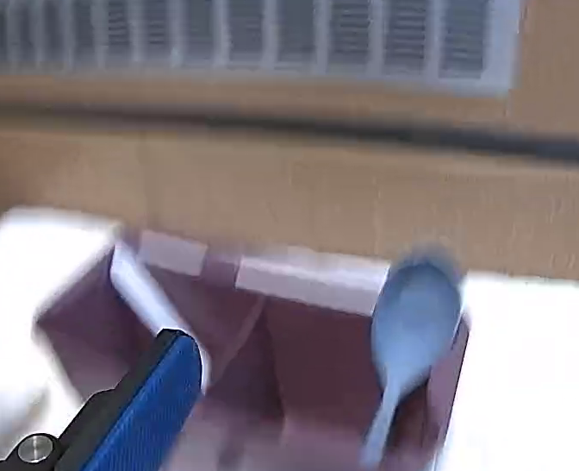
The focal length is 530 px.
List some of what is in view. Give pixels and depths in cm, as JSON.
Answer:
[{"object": "light blue spoon", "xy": [414, 326], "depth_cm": 21.2}, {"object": "white table", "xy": [556, 455], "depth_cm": 25.6}]

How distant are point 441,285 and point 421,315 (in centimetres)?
1.6

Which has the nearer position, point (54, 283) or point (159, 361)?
point (159, 361)

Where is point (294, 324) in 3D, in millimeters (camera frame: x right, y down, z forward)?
(1, 42, 252)

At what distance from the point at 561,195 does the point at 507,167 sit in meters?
0.047

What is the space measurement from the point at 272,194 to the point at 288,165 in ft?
0.100

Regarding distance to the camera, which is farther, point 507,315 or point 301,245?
point 301,245

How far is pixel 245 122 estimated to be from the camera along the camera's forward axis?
0.401 metres

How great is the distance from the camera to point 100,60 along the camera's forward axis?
406mm

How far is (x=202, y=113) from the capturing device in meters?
0.407

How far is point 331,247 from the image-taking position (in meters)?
0.432

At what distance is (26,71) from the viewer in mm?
439

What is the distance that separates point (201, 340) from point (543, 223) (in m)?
0.255

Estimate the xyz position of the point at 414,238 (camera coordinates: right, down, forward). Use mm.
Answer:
(97, 3, 403)

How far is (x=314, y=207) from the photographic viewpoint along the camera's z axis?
1.365 feet

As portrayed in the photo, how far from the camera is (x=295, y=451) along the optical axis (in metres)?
0.180

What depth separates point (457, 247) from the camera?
394 millimetres

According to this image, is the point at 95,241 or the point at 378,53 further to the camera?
the point at 95,241
